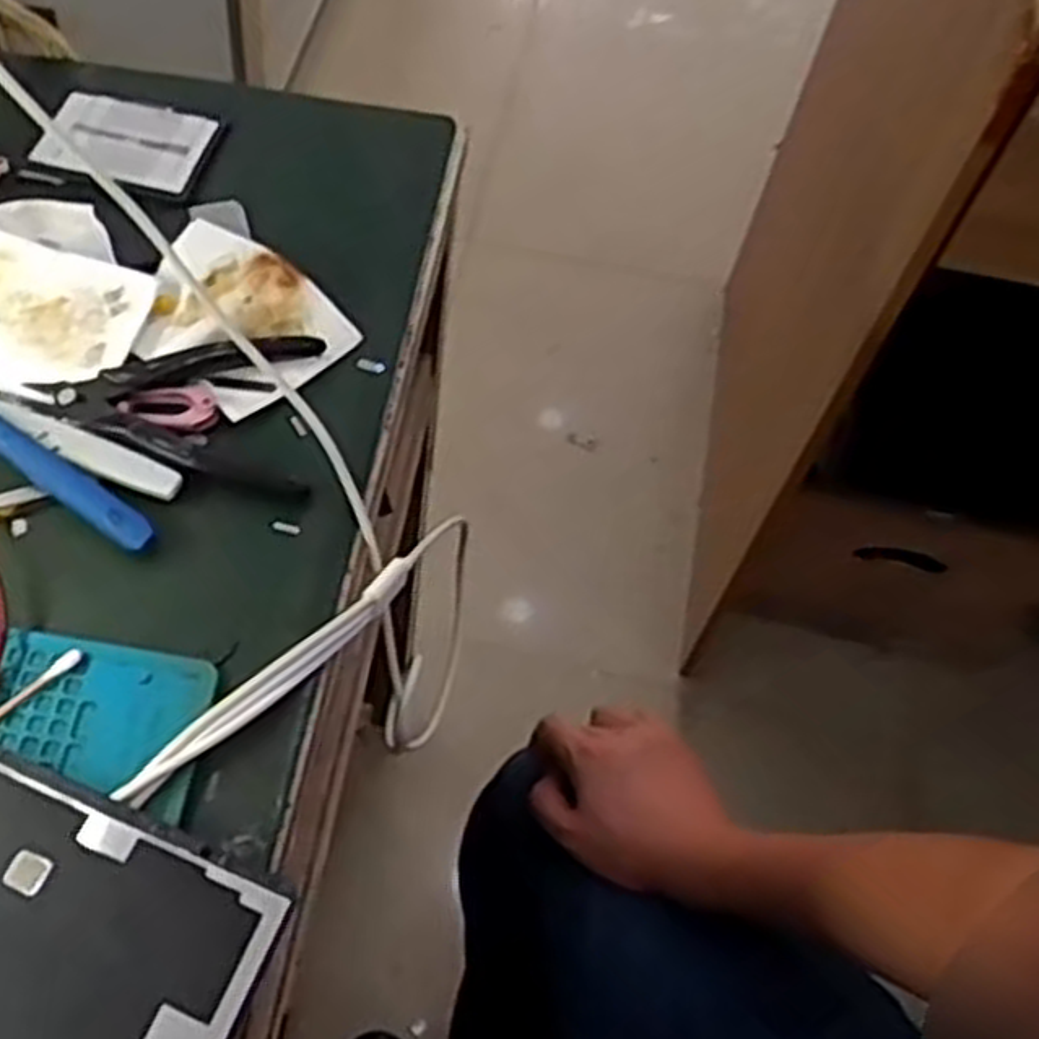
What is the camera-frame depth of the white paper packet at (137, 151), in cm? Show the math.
Edge pixels: (53, 117), (208, 153)
True size across the line of sight ≈ 7.9 cm
Size in the image = √((208 − 53)² + (153 − 117)²) = 159 px
Focal length ≈ 1160 px
Distance = focal length × true size / size in the image = 1160 × 7.9 / 159 = 57.6 cm
